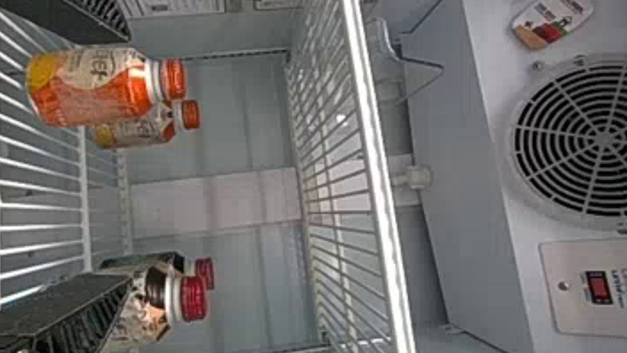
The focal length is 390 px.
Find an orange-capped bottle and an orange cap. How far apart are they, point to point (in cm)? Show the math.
Orange-capped bottle: at (93, 86), depth ~ 32.4 cm
Orange cap: at (173, 68), depth ~ 35.2 cm
Offset in the image plane ~ 6.4 cm
Depth offset = 35.2 - 32.4 = 2.8 cm
Distance = sqrt(offset in the image plane**2 + depth offset**2) = sqrt(6.4**2 + 2.8**2) = 7.0 cm
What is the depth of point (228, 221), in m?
0.60
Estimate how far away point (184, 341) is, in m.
0.59
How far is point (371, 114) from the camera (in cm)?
29.6
